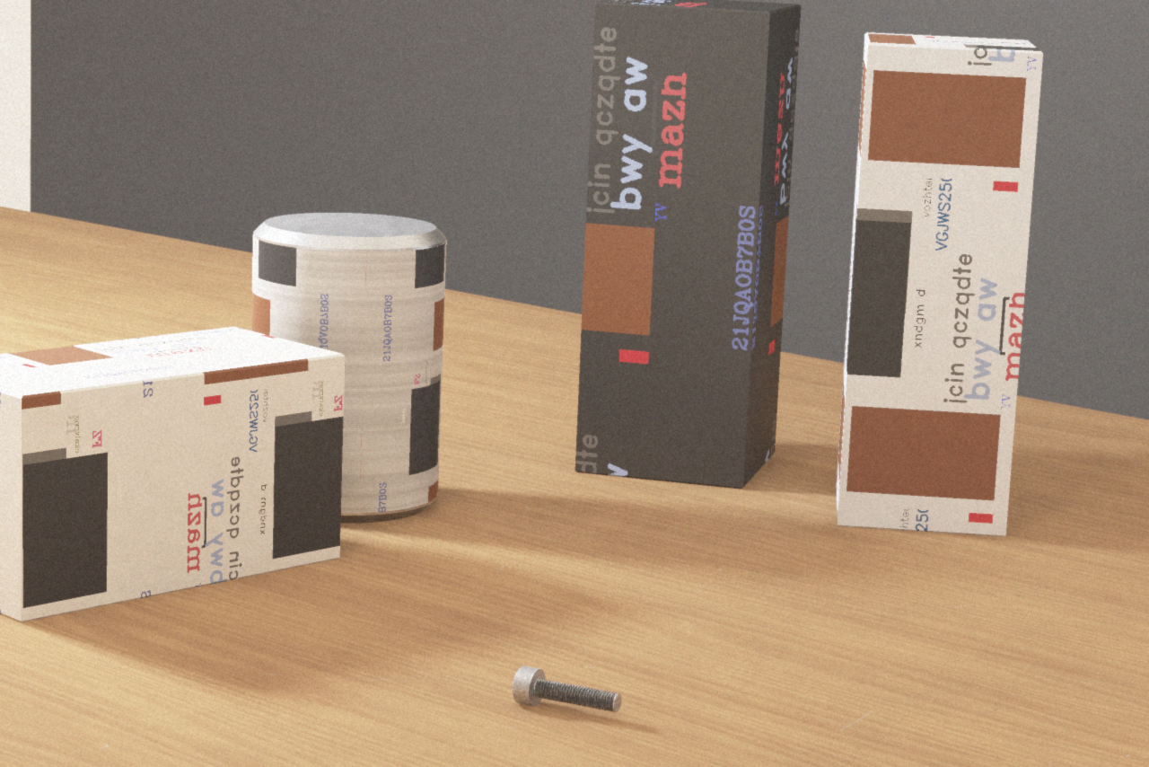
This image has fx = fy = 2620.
less depth (the spot at (575, 395) vs the box near (164, 466)) = box near (164, 466)
the bolt near (540, 688) camera depth (centimeters) = 79
depth reading for the spot at (277, 414) (centimeters) = 91
distance between the box near (164, 466) and the bolt near (540, 688) (centimeters) = 17
